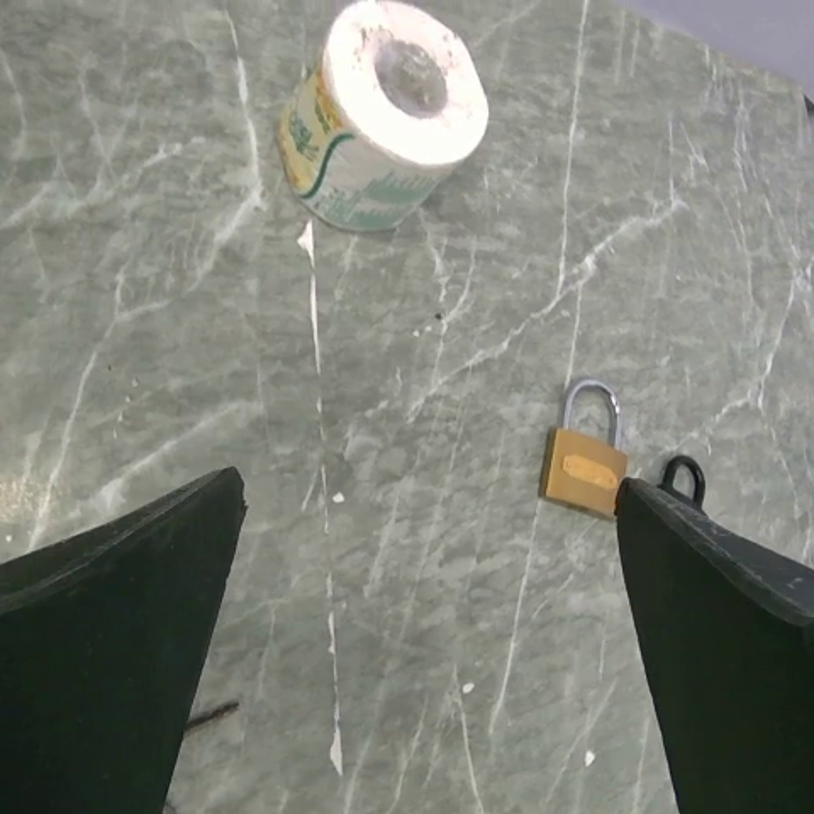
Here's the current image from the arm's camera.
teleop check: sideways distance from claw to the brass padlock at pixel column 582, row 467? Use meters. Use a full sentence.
Measured sideways from the fingers, the position of the brass padlock at pixel column 582, row 467 is 0.094 meters right.

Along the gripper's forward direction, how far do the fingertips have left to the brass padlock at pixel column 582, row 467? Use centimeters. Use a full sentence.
The approach-axis offset between the TCP and the brass padlock at pixel column 582, row 467 is 18.8 centimeters.

